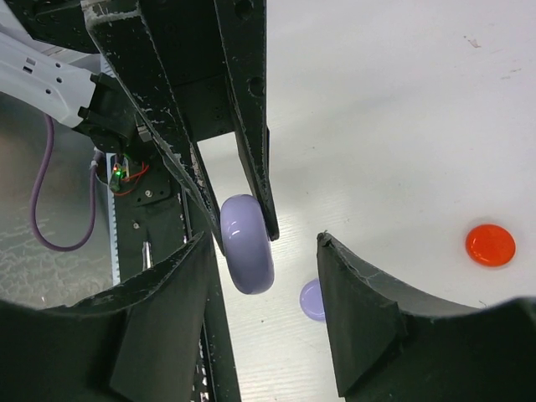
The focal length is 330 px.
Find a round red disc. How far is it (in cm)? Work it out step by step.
Location: (490, 244)
Edges: (490, 224), (490, 266)
Apparent size = 266 - 224 = 42 px
Physical size ≈ 4.8 cm
Distance = focal length * physical size / apparent size = 330 * 4.8 / 42 = 37.7 cm
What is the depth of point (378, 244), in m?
0.415
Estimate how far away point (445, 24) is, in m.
0.475
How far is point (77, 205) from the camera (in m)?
0.550
